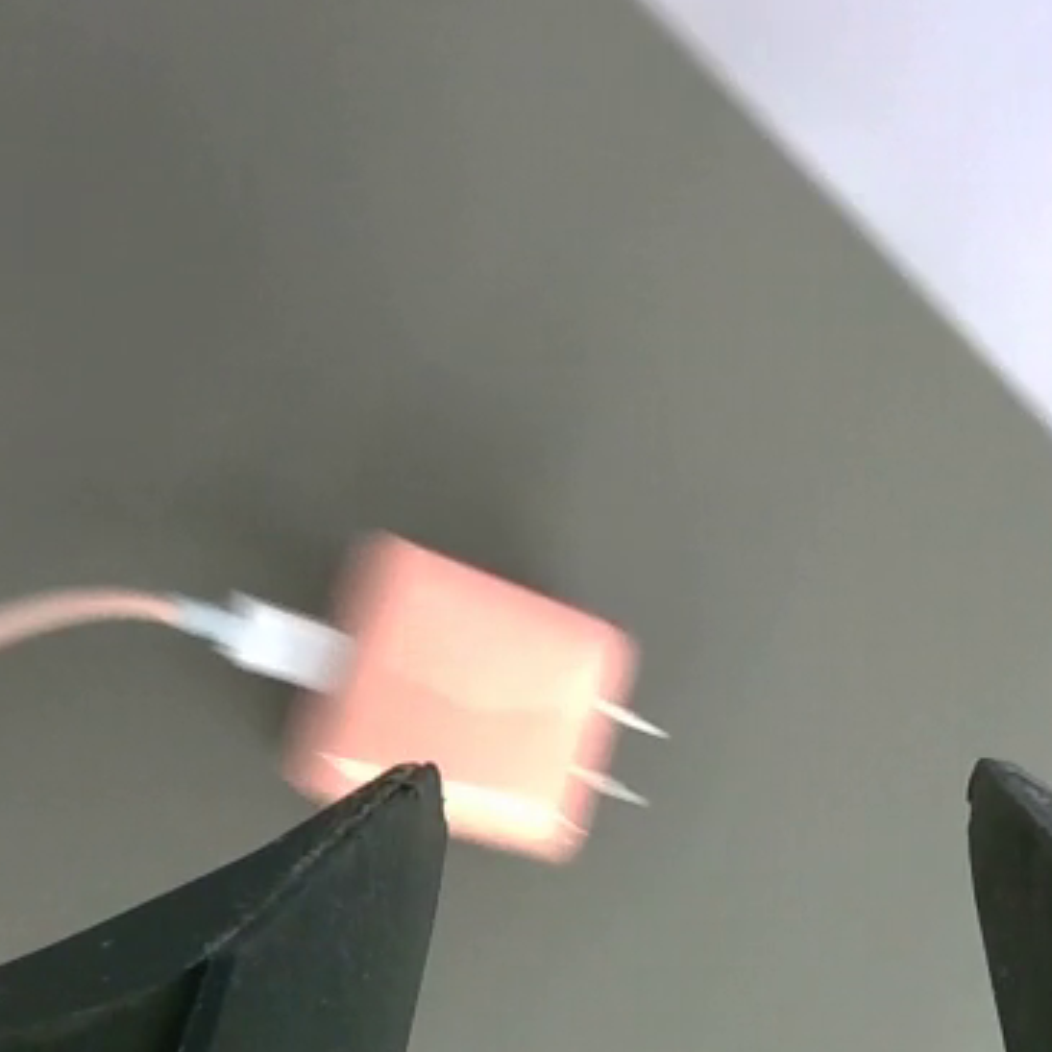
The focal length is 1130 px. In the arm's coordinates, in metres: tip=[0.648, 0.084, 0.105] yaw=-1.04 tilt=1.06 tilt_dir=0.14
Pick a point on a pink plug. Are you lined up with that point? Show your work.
Pink plug: at (465, 696)
Where the gripper would land if it went straight down: (558, 776)
Error right in the image: about -0.017 m
Error up in the image: about 0.013 m
Image right, in the arm's axes = (cos(yaw), sin(yaw)) = (cos(-1.04), sin(-1.04)) = (0.506, -0.862)
Image up, in the arm's axes = (-sin(yaw), cos(yaw)) = (0.862, 0.506)
Move = error right * image right + error up * image up = -0.017 * (0.506, -0.862) + 0.013 * (0.862, 0.506) = (0.003, 0.021) m
Goal = tip + move = (0.648, 0.084) + (0.003, 0.021) = (0.651, 0.105) m
Length of the move = sqrt(0.003^2 + 0.021^2) = 0.021 m
Lined up (within 0.02 m)? 0.021 >= 0.02, so no
